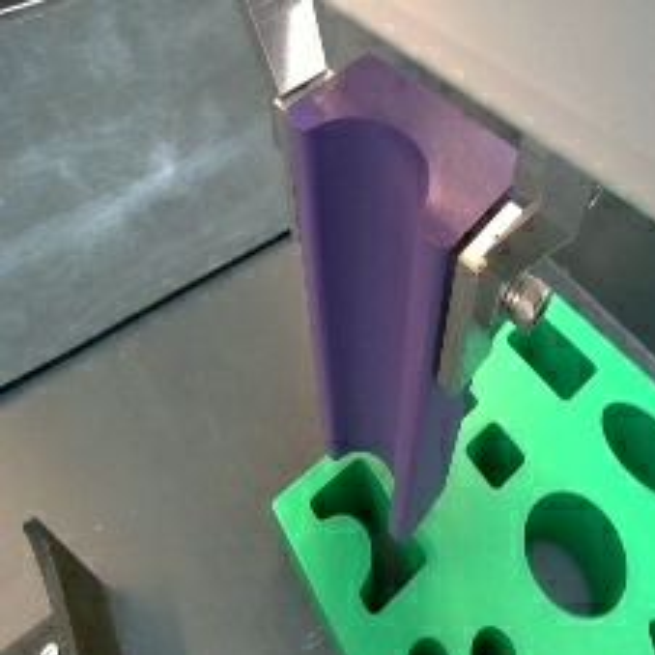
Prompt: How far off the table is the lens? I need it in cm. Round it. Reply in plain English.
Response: It's 29 centimetres up.

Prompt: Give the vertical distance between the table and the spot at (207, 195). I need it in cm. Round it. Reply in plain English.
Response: Its height is 4 centimetres.

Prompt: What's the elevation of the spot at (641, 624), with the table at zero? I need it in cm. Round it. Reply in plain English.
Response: It's 5 centimetres up.

